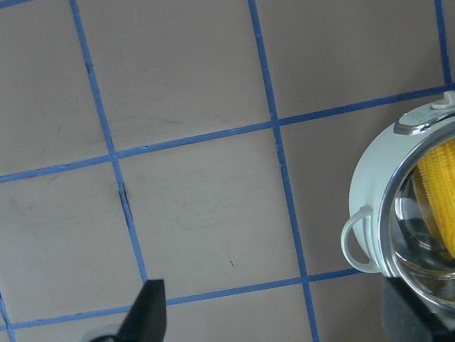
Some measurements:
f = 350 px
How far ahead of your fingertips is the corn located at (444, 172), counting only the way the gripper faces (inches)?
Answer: 9.8
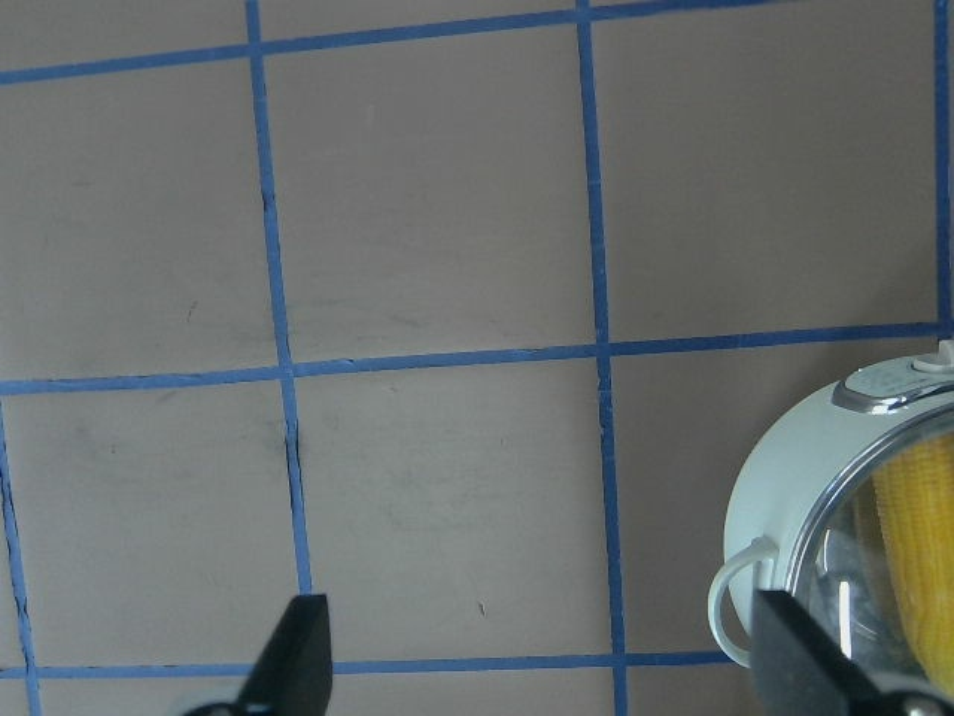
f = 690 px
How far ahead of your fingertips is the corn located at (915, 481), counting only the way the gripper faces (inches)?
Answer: 9.7
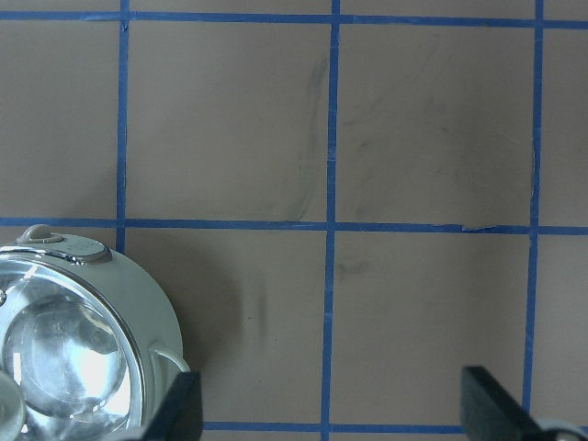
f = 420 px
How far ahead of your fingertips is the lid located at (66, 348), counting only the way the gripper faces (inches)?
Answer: 11.1
